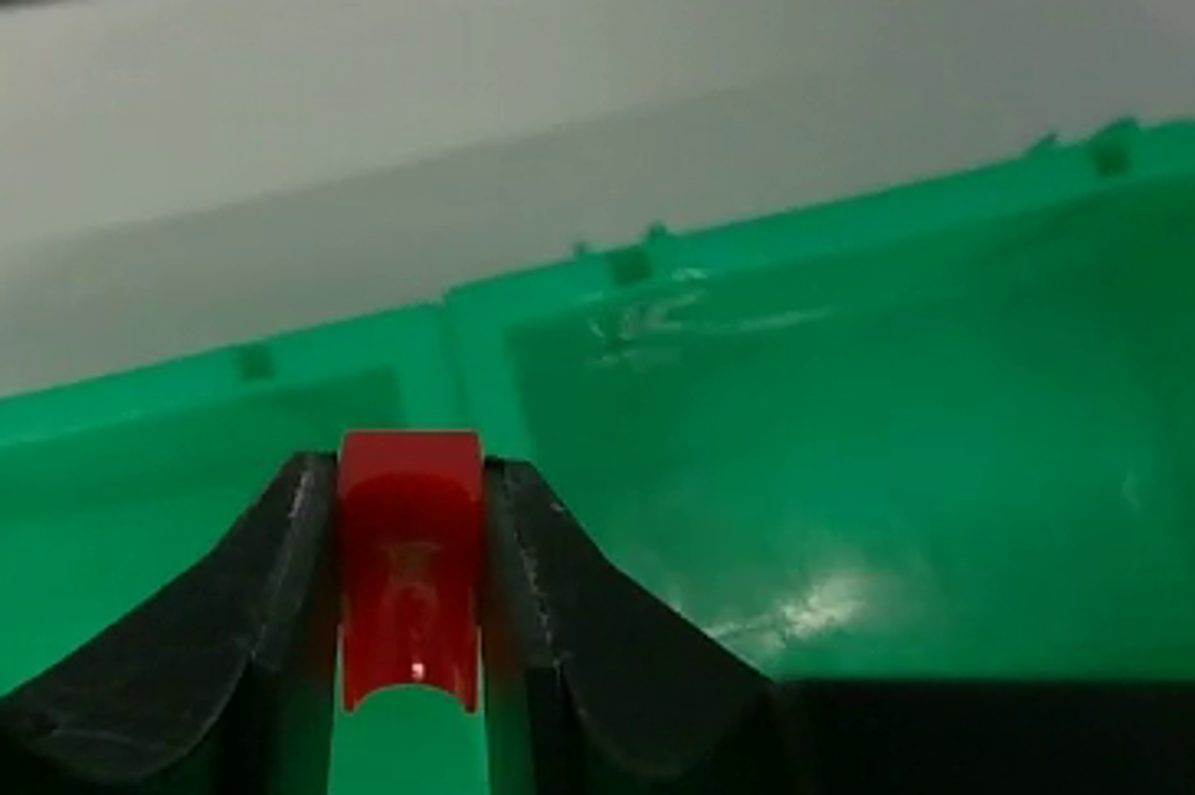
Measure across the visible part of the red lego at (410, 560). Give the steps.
Real size: about 2.6 cm
Edge pixels: (410, 433), (410, 685)
Size in pixels = 685 - 433 = 252 px
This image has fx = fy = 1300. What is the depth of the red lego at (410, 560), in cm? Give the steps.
Distance from the camera = focal length * real size / size in pixels = 1300 * 2.6 / 252 = 13.4 cm
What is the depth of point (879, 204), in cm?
23.8
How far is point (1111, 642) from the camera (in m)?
0.290
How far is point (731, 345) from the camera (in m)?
0.305
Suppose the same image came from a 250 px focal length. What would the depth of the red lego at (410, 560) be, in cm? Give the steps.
Distance from the camera = focal length * real size / size in pixels = 250 * 2.6 / 252 = 2.6 cm
